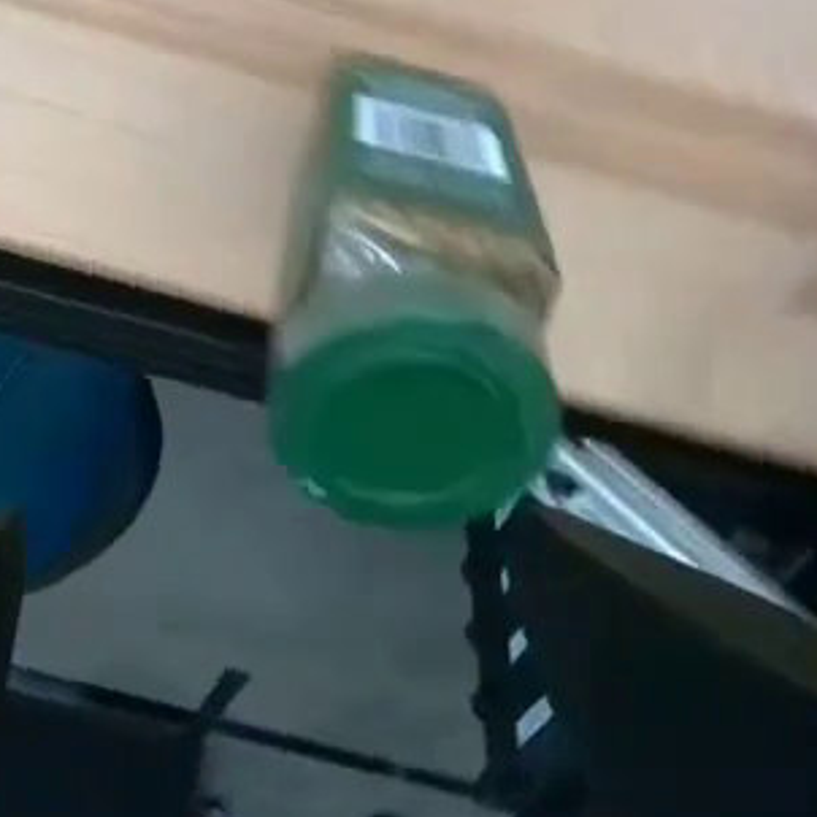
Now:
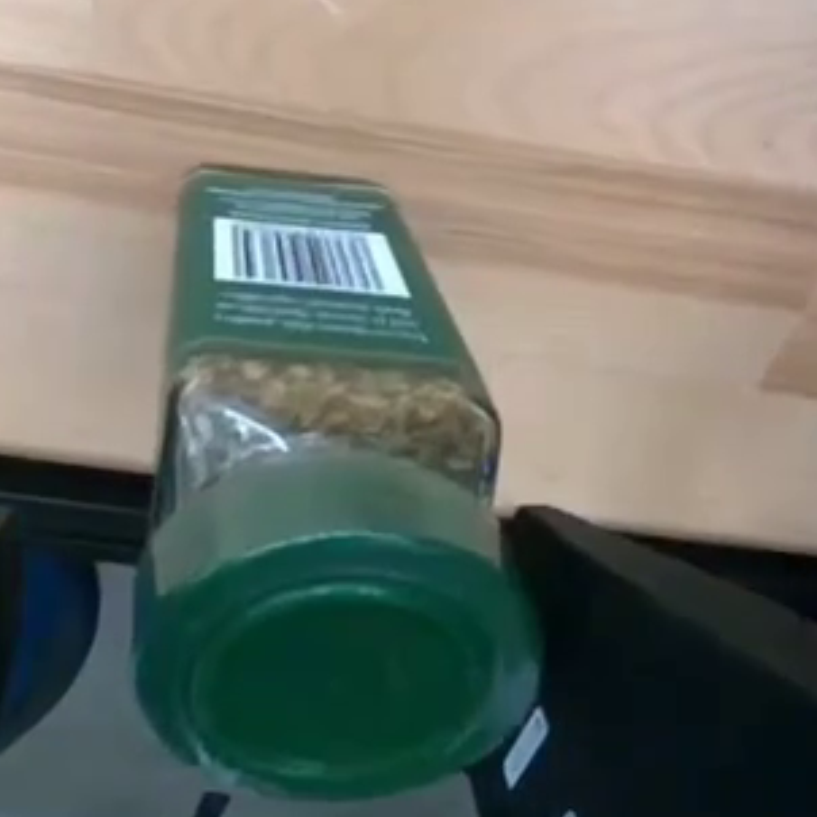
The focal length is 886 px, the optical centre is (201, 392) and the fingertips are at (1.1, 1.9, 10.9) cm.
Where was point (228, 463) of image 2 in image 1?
[356, 277]
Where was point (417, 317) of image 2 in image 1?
[511, 194]
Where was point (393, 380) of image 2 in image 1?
[488, 236]
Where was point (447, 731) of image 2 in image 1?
[486, 467]
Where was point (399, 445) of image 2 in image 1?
[485, 283]
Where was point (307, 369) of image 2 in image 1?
[426, 218]
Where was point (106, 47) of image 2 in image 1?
out of view
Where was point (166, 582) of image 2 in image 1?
[299, 350]
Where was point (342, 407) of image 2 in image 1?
[448, 250]
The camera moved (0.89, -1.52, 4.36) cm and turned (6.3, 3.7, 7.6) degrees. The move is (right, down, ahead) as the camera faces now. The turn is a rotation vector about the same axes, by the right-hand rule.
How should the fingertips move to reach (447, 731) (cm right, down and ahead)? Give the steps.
Match in image 1: (486, 467)
Lens distortion: small
Without the rotation = (486, 467) rotated by (-6.3, -3.7, -7.6) degrees = (441, 529)
Shift in y = 529 - 731 = -202 px
Pixels from centre = 529 - 392 = 137 px
Depth = (focal length · move down - pixels from centre · move ahead) / shift = (886 · (-1.52) - 137 · 4.36) / (-202) = (-1346.72 - 597.32) / (-202) = -1944.04 / (-202) = 9.6 cm
Right of the camera = (x - centre x) · depth / focal length = (447 - 201) · 9.6 / 886 = 2.7 cm
Down from the camera = (y - centre y) · depth / focal length = (731 - 392) · 9.6 / 886 = 3.7 cm
Offset = (right, down, depth) - fingertips = (2.7, 3.7, 9.6) - (1.1, 1.9, 10.9) = (1.6, 1.8, -1.3) cm
Is that point where the fingertips would close? maybe
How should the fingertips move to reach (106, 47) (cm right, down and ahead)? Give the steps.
Match in image 1: out of view, so can't triangulate
Depth by eye ≈ 16.8 cm
Right of the camera = (x - centre x) · depth / focal length = (106 - 201) · 16.8 / 886 = -1.8 cm
Down from the camera = (y - centre y) · depth / focal length = (47 - 392) · 16.8 / 886 = -6.5 cm
Offset = (right, down, depth) - fingertips = (-1.8, -6.5, 16.8) - (1.1, 1.9, 10.9) = (-2.9, -8.4, 5.9) cm
Is that point where the fingertips would close? no
